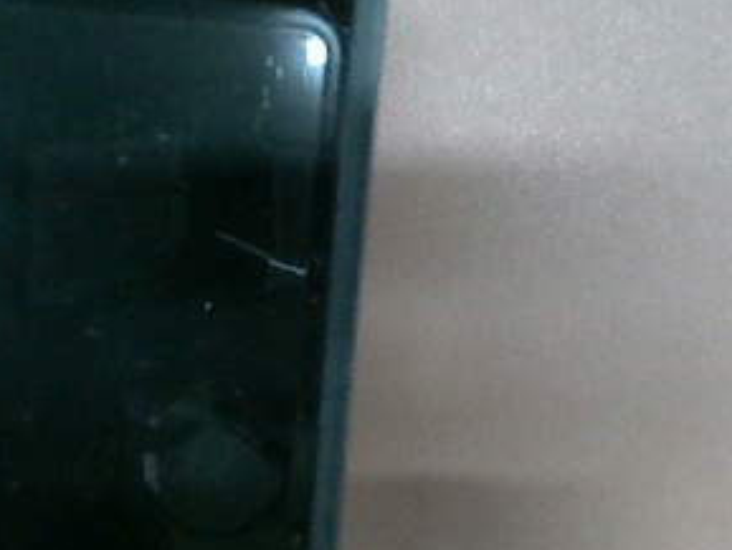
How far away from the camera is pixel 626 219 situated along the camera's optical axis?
0.709 feet

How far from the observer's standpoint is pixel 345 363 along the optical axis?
12.4 cm

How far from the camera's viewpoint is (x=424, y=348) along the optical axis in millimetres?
224

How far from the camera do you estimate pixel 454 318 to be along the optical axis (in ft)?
0.727

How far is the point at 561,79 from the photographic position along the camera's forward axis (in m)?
0.212

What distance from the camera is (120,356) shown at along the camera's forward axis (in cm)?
21.9

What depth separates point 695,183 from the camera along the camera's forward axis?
0.702 ft

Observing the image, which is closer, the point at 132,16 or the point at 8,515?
the point at 132,16

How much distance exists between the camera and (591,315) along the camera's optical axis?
0.721 ft

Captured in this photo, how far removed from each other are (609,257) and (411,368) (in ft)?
0.168

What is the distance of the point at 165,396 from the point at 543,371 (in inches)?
3.36

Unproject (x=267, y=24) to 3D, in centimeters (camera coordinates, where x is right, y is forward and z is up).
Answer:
(-2.0, 20.4, 5.2)

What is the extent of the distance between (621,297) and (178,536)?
0.375 ft

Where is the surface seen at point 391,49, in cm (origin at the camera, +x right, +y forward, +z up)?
(0.6, 21.4, 4.9)

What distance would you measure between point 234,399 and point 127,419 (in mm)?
25

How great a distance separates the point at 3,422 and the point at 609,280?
0.140 meters

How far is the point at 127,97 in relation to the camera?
20.8 centimetres

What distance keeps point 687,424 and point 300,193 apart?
102mm

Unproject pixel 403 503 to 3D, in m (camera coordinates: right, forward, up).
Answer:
(0.009, 0.231, -0.054)
